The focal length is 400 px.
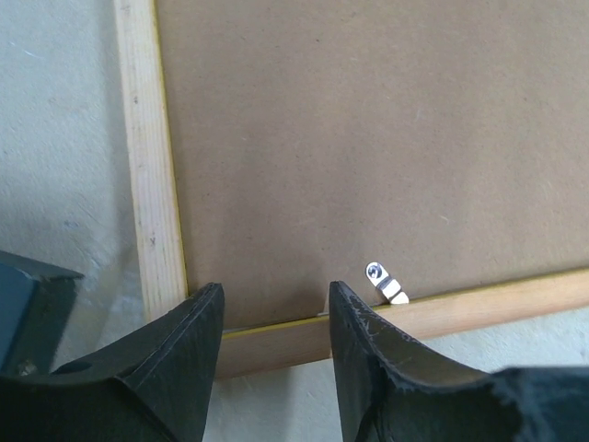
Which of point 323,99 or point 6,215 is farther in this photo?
point 323,99

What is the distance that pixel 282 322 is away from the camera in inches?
6.31

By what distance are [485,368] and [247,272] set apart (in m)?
0.114

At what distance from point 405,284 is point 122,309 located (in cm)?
11.5

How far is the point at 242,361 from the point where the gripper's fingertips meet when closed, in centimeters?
3.0

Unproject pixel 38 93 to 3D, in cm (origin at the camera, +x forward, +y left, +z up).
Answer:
(15.6, 10.1, 5.0)

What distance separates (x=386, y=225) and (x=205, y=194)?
78mm

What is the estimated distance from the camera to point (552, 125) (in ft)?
0.629

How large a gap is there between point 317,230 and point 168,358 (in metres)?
0.097

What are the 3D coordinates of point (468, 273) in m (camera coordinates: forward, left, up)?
(0.174, -0.078, -0.023)

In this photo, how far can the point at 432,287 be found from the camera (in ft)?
0.561

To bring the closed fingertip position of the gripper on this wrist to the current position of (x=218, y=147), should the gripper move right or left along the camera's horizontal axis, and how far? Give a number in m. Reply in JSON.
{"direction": "left", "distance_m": 0.025}

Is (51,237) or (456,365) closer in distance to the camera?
(456,365)

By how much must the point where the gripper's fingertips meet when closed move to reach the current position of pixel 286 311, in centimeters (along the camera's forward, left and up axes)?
(1.3, -0.3, -1.0)

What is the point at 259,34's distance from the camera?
0.175 m

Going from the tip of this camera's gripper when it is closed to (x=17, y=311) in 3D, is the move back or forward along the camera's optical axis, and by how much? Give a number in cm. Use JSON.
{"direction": "back", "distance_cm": 4.2}

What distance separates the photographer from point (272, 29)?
0.177 m

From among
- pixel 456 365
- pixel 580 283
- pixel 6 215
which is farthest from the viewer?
pixel 580 283

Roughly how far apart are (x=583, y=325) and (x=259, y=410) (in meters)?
0.156

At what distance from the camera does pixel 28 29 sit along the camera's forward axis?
0.158 metres

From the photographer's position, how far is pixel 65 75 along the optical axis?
159mm

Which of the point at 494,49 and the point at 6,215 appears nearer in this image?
the point at 6,215

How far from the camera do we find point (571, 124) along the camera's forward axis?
0.635ft

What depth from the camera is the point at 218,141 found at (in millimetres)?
167

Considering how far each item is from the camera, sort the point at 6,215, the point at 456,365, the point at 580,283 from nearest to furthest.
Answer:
the point at 456,365, the point at 6,215, the point at 580,283

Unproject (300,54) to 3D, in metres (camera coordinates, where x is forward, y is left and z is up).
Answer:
(0.177, -0.003, 0.074)

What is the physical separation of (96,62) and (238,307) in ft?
0.378
